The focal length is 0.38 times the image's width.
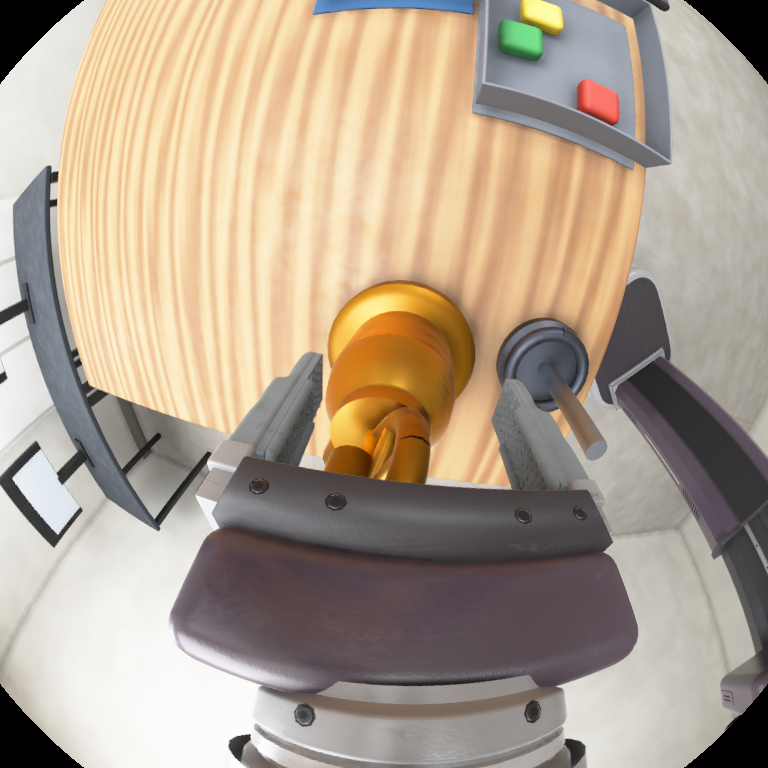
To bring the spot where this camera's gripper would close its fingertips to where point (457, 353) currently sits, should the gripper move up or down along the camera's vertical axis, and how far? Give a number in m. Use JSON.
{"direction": "up", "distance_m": 0.034}

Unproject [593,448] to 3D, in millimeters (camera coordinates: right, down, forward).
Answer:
(155, 48, 176)

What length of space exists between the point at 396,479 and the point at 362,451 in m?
0.060

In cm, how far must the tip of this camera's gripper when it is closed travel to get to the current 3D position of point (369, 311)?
15.7

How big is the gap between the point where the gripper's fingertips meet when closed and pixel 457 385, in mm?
173

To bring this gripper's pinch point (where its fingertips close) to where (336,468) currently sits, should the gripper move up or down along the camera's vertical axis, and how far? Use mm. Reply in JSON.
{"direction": "down", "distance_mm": 42}

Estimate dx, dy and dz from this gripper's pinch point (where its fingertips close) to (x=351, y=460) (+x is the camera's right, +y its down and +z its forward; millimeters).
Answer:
(-33, 39, 1)

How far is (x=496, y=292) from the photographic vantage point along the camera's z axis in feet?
0.924

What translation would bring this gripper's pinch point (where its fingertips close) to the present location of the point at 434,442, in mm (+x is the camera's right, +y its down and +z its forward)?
(25, 44, 75)

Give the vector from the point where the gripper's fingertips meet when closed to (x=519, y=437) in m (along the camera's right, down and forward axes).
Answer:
(0.045, 0.021, -0.033)

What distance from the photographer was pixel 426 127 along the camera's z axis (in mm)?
207

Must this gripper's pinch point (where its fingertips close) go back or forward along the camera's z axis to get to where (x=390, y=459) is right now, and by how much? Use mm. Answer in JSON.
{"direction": "back", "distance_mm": 26}

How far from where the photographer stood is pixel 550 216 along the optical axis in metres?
0.231

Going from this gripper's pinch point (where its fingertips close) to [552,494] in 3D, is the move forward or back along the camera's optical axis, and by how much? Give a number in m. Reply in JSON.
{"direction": "back", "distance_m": 0.088}

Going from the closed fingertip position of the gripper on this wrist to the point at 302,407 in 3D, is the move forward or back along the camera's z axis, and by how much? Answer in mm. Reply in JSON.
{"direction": "back", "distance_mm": 43}

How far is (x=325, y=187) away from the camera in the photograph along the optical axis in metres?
0.252

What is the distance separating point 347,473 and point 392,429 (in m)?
0.034

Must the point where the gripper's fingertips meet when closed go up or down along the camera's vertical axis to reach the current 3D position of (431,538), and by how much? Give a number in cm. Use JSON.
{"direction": "down", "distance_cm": 2.9}

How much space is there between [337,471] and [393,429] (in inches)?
1.48

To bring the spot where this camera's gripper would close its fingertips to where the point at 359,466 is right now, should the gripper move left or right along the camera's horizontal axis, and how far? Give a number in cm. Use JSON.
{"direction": "left", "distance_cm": 2.8}
